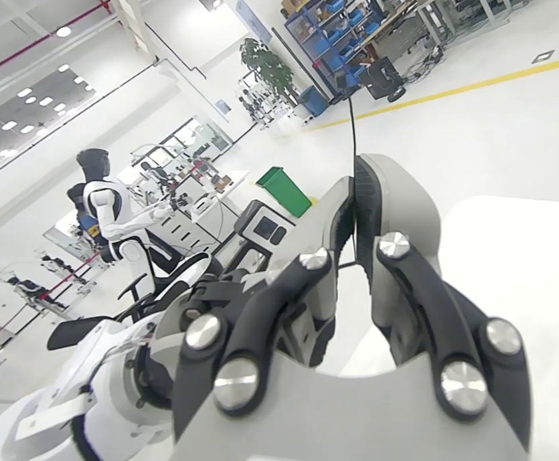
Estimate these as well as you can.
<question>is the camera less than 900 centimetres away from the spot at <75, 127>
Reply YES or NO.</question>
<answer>YES</answer>
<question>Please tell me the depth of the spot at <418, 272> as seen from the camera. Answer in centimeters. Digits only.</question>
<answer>8</answer>
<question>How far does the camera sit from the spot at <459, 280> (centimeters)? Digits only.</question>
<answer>39</answer>
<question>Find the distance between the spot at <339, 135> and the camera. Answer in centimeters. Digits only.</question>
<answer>362</answer>
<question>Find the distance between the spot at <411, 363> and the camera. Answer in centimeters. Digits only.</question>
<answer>6</answer>
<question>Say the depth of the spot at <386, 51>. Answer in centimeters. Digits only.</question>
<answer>343</answer>
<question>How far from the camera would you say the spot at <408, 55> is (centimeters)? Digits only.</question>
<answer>356</answer>
